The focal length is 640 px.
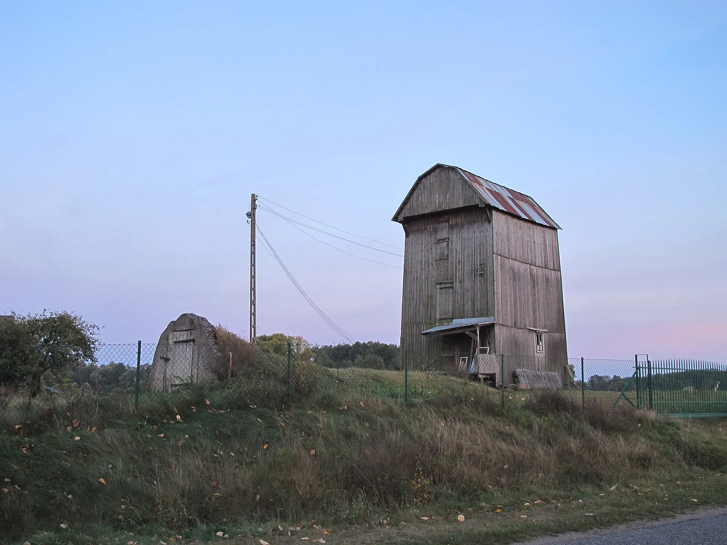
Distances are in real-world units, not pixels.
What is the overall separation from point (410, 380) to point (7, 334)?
1249 centimetres

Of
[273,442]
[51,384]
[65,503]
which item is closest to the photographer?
[65,503]

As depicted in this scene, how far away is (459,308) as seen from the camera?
106 feet

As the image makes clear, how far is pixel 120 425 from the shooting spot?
12344 mm

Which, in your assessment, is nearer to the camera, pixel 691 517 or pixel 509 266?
pixel 691 517

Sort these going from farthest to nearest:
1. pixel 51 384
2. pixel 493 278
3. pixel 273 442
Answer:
1. pixel 493 278
2. pixel 51 384
3. pixel 273 442

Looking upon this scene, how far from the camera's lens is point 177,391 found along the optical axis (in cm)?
1484

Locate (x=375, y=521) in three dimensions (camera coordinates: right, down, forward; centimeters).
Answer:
(19, 392, 1009)

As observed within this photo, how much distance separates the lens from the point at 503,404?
17.0 metres

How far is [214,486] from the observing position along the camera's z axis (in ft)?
33.8

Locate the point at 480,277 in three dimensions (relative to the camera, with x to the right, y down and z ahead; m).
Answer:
(5.76, 0.27, 31.67)

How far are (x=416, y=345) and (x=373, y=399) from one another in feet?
58.1

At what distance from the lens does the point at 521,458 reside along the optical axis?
13531 mm

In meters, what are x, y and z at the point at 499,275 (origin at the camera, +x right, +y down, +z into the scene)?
(6.73, 0.17, 31.62)

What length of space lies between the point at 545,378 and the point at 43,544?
89.1 ft

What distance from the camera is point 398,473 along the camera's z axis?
11.6 m

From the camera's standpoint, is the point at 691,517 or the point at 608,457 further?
the point at 608,457

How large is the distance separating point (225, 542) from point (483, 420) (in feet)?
27.9

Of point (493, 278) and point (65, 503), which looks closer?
point (65, 503)

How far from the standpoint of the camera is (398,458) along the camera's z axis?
11914 mm

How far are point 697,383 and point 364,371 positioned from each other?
11.7 m

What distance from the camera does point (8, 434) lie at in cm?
1125

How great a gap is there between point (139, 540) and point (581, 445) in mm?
10291
